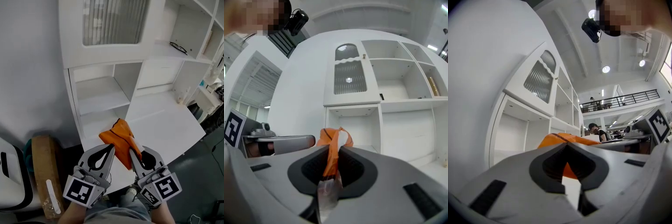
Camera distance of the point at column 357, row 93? 0.343 metres
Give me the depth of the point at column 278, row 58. 1.112 metres
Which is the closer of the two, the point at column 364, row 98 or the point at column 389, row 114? the point at column 364, row 98
